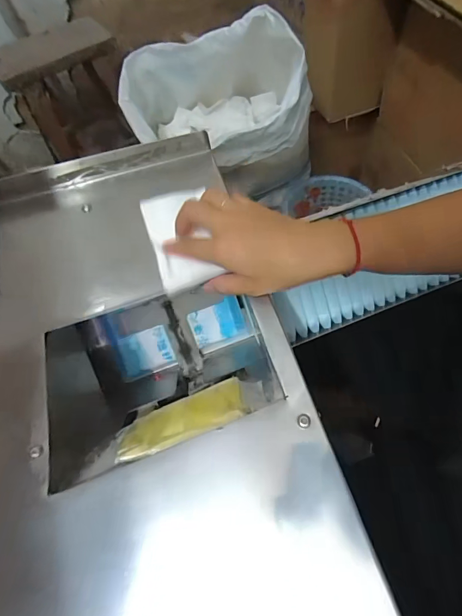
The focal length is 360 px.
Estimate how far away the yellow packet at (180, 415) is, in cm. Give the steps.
Edge pixels: (116, 449), (244, 397)
Actual span ≈ 11.5 cm
Span in pixels = √((244 - 116)² + (449 - 397)²) = 138 px
Depth = focal length · actual span / span in pixels = 360 · 11.5 / 138 = 30.0 cm
